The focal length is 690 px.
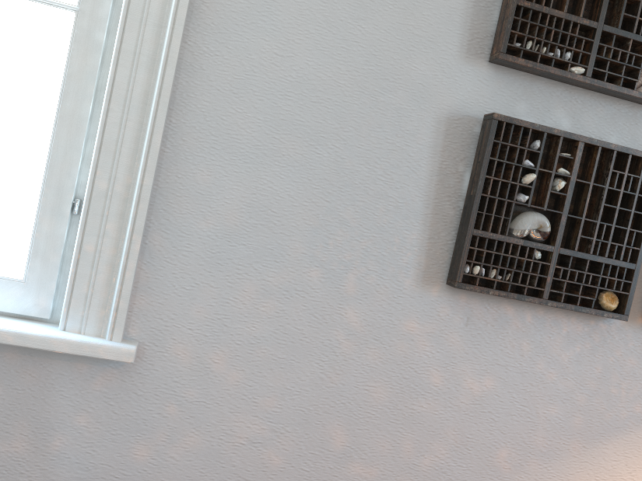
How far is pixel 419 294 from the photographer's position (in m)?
1.64

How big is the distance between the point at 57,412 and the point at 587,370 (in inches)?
50.0

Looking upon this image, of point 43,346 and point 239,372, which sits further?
point 239,372

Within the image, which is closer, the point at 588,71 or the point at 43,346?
the point at 43,346

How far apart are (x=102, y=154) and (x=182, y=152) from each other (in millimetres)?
166

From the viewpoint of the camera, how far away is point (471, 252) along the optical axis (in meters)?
1.61

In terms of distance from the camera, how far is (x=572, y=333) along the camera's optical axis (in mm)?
1717

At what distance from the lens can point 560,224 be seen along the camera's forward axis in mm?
1626

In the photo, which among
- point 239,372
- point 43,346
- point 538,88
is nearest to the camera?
point 43,346

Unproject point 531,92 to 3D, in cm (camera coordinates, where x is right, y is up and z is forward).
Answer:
(51, 36, 167)

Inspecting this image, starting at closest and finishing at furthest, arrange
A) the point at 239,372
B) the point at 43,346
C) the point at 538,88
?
1. the point at 43,346
2. the point at 239,372
3. the point at 538,88

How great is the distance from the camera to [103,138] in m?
1.48

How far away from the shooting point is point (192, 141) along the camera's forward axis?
5.01 feet

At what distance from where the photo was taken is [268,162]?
5.12 ft

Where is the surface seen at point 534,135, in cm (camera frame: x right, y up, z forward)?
(51, 25, 165)

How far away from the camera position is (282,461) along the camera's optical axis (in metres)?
1.59

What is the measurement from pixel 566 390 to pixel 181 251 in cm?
101

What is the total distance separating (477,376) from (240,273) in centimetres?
63

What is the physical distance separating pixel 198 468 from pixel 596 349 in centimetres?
102

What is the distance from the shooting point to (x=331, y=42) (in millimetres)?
1578

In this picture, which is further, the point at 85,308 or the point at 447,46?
the point at 447,46

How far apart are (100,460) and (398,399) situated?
2.25 feet

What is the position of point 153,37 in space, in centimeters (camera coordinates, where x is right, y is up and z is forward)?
(-35, 43, 149)
